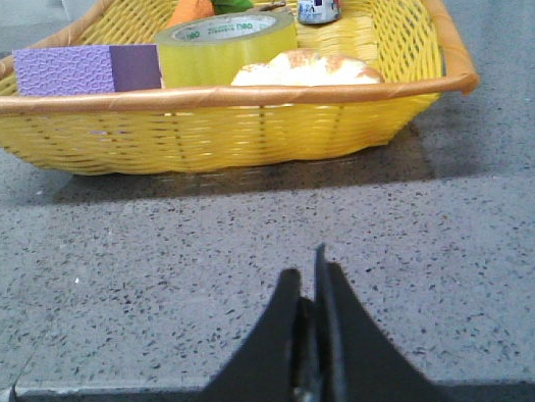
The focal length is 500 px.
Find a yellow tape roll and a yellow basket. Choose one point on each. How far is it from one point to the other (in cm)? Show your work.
Yellow tape roll: pixel (226, 47), depth ≈ 34.3 cm
Yellow basket: pixel (285, 128), depth ≈ 27.6 cm
Gap in the image plane ≈ 7.5 cm
Depth gap = 34.3 - 27.6 = 6.7 cm
Straight-line distance = sqrt(gap in the image plane^2 + depth gap^2) = sqrt(7.5^2 + 6.7^2) = 10.1 cm
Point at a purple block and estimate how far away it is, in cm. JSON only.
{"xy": [81, 68], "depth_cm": 28.8}
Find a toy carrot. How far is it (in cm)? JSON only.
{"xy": [192, 3], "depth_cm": 51.5}
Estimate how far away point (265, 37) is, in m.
0.353
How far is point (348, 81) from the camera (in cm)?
27.9
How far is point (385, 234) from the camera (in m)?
0.242
